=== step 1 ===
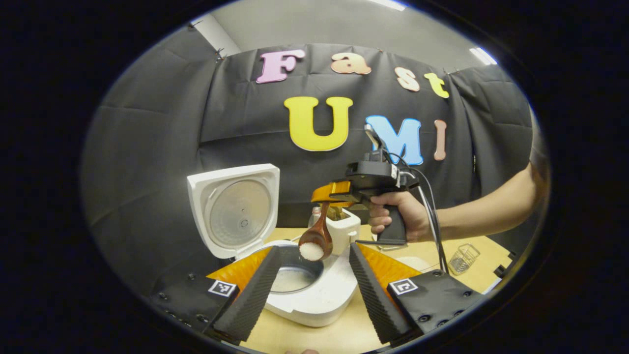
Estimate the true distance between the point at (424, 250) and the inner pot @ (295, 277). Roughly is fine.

23in

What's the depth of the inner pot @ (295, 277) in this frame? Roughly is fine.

16in

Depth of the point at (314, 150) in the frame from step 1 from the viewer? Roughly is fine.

31in

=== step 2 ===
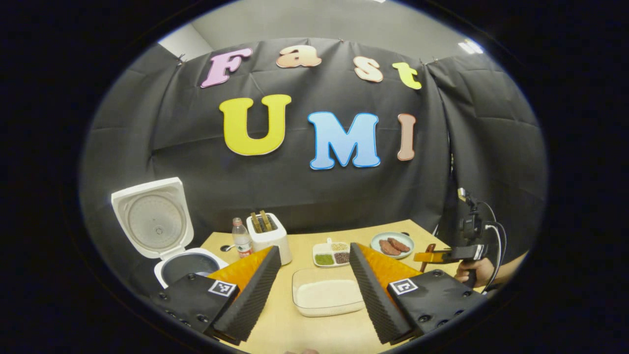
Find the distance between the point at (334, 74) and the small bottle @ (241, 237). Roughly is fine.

38in

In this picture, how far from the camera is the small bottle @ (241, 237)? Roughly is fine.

21in

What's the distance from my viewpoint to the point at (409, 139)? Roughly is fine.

31in

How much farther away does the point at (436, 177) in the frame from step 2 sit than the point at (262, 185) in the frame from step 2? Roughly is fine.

5in

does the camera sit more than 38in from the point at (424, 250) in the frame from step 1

no

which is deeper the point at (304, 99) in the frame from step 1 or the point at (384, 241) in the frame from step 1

the point at (304, 99) in the frame from step 1

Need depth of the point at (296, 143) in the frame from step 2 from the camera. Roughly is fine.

28in

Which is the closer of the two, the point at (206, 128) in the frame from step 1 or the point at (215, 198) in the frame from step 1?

the point at (215, 198) in the frame from step 1

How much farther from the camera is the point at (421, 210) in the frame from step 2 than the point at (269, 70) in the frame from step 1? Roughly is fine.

10in

